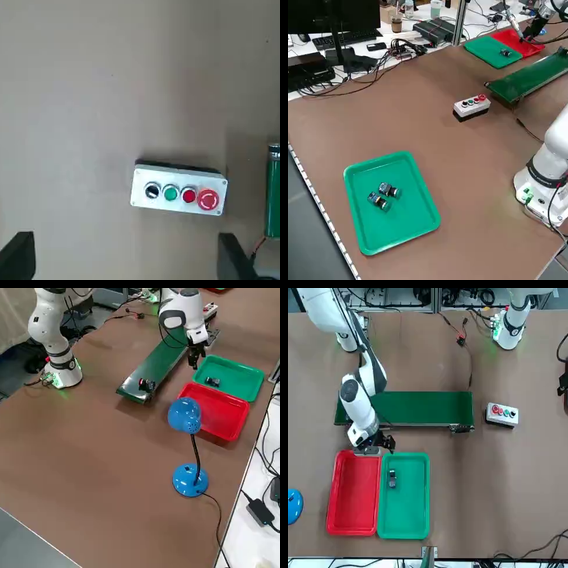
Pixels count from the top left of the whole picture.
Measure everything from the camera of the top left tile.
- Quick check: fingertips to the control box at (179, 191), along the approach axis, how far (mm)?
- around 392 millimeters
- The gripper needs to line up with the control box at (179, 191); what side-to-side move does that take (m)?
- right by 0.063 meters
